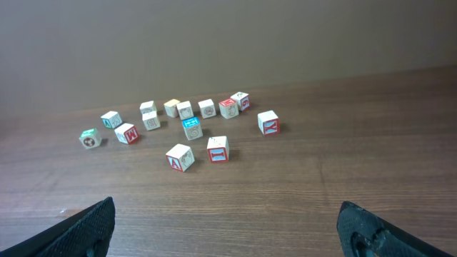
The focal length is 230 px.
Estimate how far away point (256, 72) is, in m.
0.58
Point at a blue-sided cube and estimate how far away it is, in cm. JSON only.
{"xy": [191, 123], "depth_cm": 43.4}
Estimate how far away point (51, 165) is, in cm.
45.6
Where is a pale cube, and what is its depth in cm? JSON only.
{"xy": [180, 155], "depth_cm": 35.7}
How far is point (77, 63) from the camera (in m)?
0.61
